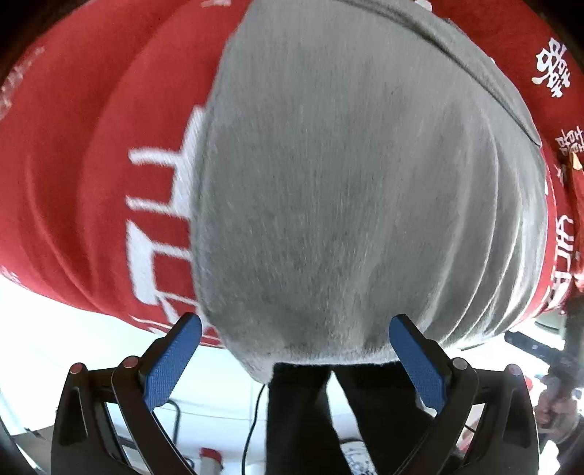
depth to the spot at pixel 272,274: 0.13 m
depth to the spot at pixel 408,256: 0.13 m
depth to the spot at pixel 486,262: 0.13 m
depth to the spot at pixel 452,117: 0.10 m
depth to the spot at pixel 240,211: 0.11 m
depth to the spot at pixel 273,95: 0.09 m
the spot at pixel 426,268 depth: 0.14 m
